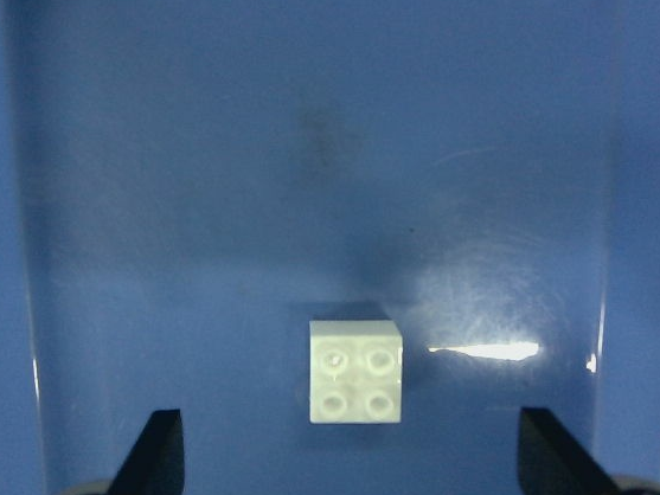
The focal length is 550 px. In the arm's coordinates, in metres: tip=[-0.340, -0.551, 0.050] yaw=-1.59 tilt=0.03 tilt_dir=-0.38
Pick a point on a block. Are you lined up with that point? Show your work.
Block: pixel (356, 355)
Spot straight below the gripper: (343, 367)
Gap right in the image ≈ 0.004 m
Gap up in the image ≈ 0.004 m
Image right, in the arm's axes = (cos(yaw), sin(yaw)) = (cos(-1.59), sin(-1.59)) = (-0.019, -1.000)
Image up, in the arm's axes = (-sin(yaw), cos(yaw)) = (1.000, -0.019)
Move = gap right × image right + gap up × image up = 0.004 × (-0.019, -1.000) + 0.004 × (1.000, -0.019) = (0.004, -0.004) m
Goal = tip + move = (-0.340, -0.551) + (0.004, -0.004) = (-0.336, -0.555) m
Distance to move = √(0.004² + (-0.004)²) = 0.006 m
Lined up (within 0.02 m)? 0.006 < 0.02, so yes
